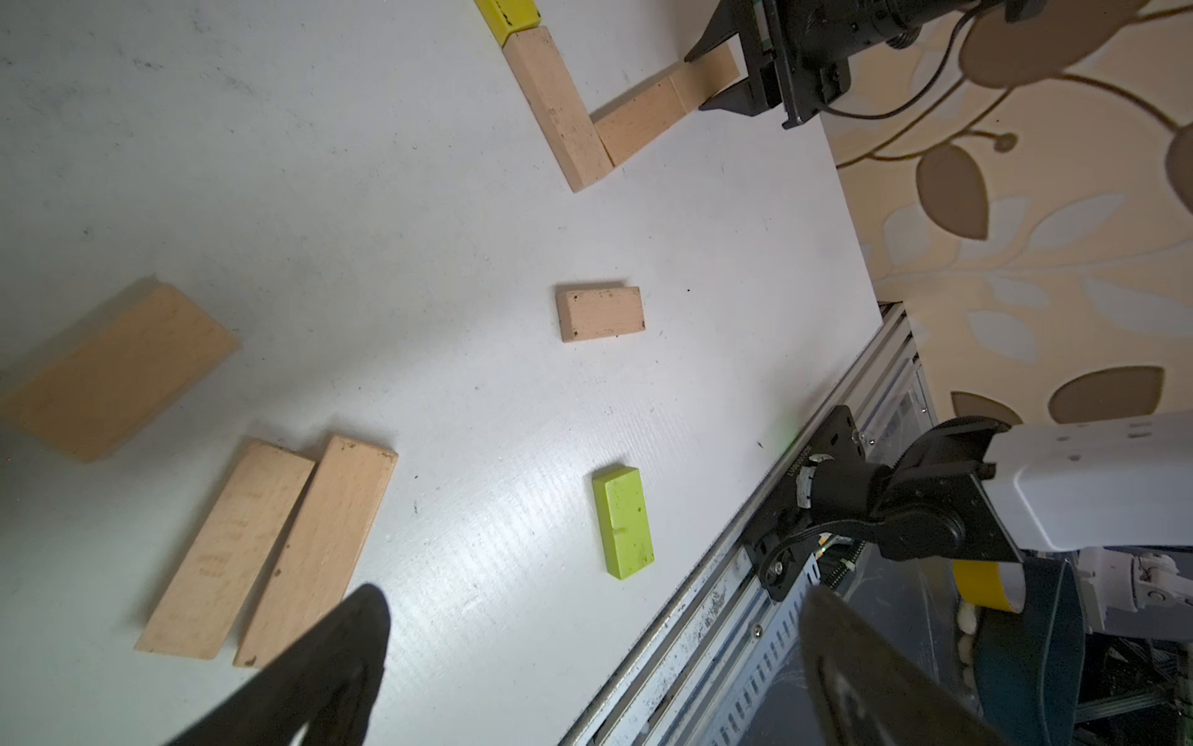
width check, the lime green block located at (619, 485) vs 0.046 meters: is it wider No.
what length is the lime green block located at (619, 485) About 0.062 meters.
